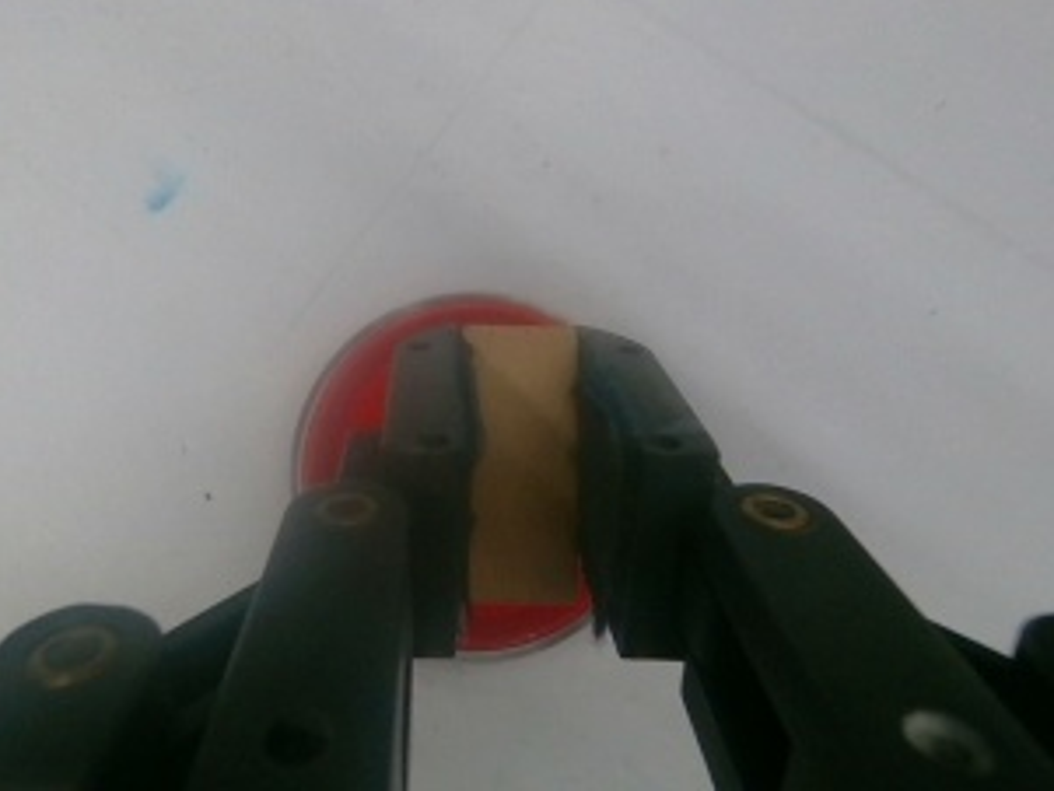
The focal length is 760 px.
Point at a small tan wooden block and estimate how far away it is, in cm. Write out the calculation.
Position in the image: (523, 358)
Edges: (519, 327), (519, 600)
Span in pixels = 600 - 327 = 273 px
Actual span: about 3.6 cm
Depth = focal length * actual span / span in pixels = 760 * 3.6 / 273 = 10.0 cm
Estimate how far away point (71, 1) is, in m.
0.196
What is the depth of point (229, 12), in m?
0.198
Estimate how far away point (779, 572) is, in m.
0.064
